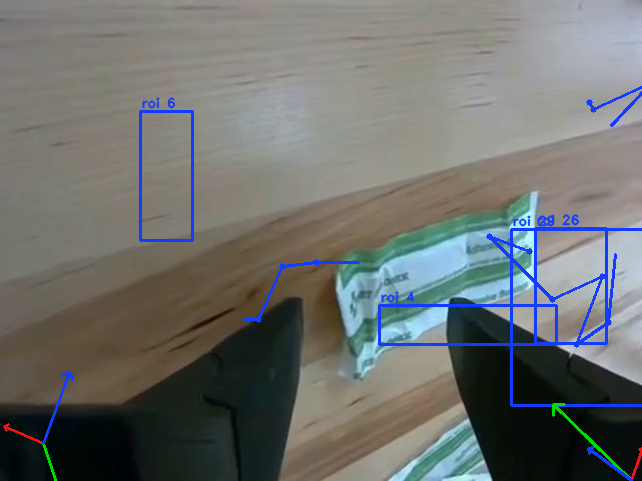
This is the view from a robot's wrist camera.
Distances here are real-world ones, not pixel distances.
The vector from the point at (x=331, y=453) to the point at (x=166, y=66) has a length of 4.1 inches.
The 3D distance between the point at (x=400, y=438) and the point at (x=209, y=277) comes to 3.3 inches.
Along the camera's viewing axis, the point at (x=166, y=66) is 2.8 inches out.
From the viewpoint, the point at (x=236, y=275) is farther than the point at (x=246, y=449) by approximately 0.9 inches.
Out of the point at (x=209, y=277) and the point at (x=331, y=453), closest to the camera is the point at (x=209, y=277).
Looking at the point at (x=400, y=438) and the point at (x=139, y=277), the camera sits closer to the point at (x=139, y=277).
